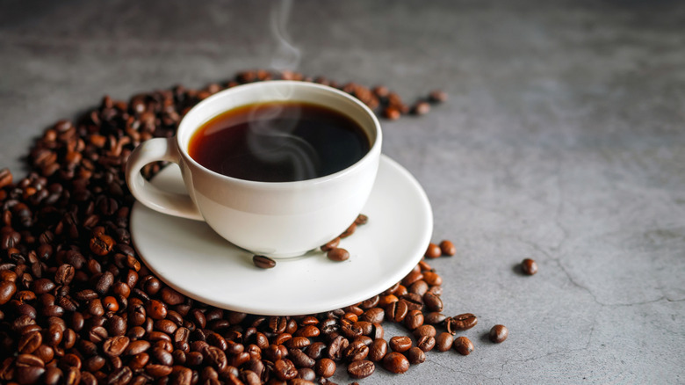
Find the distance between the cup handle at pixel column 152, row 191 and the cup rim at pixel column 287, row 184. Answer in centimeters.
7.9
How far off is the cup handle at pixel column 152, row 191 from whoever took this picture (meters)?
0.378
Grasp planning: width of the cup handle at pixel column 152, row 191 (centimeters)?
2.7
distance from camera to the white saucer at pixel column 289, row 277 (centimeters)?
36.3
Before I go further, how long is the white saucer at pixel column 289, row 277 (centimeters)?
13.0
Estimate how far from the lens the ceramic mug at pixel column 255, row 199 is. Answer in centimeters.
34.0
